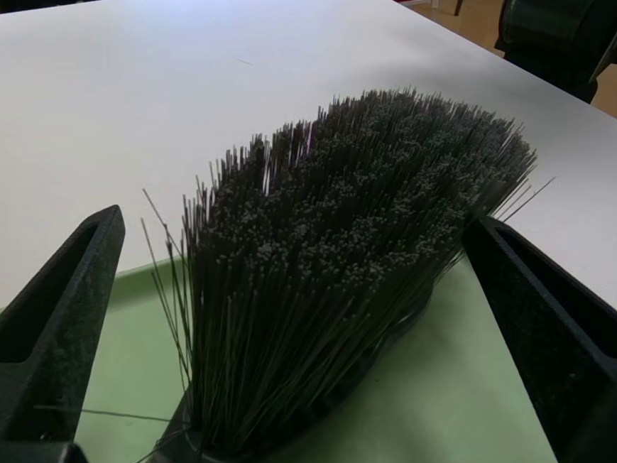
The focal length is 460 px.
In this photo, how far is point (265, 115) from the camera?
0.971ft

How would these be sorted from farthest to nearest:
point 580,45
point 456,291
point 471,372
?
point 580,45
point 456,291
point 471,372

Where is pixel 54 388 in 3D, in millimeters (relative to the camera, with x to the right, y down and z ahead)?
(-44, 27, 74)

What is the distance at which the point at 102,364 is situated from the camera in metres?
0.161

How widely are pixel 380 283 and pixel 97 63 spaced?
0.342 meters

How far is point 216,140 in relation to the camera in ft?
0.894

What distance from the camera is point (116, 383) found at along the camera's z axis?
15.5 centimetres

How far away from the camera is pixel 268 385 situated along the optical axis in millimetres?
94

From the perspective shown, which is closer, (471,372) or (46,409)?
(46,409)

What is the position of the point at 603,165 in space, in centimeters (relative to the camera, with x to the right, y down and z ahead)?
(16.2, -3.7, 27.0)

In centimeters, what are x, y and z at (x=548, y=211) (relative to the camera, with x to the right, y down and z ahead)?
(11.8, -1.0, 23.9)

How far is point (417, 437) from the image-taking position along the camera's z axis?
0.151 meters

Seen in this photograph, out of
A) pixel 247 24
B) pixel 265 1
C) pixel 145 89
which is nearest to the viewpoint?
pixel 145 89

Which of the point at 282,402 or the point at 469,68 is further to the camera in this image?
the point at 469,68

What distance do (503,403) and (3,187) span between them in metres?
0.257

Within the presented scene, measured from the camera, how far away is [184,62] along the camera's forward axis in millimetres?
350

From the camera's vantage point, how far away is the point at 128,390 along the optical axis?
0.506 ft

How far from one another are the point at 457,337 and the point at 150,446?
117mm

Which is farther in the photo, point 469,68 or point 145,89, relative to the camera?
point 469,68

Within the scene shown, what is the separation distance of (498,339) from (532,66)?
281 mm

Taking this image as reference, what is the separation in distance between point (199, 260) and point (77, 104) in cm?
26.6

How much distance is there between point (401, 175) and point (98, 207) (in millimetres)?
165

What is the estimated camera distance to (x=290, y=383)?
0.095 m
